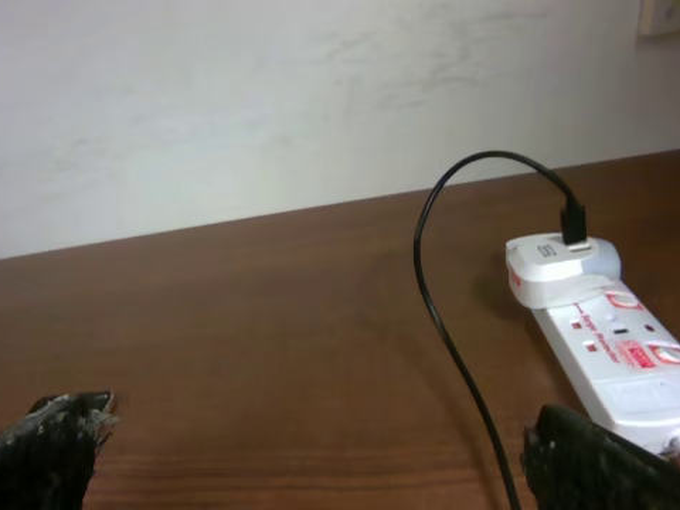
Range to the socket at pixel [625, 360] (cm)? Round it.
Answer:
28 cm
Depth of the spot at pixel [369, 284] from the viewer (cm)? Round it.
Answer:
45 cm
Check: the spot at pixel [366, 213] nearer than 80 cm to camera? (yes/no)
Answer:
yes
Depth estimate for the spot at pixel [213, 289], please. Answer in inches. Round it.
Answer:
19 in
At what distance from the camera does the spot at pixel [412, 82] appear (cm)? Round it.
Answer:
56 cm
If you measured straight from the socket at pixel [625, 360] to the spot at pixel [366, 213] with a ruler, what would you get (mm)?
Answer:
359 mm
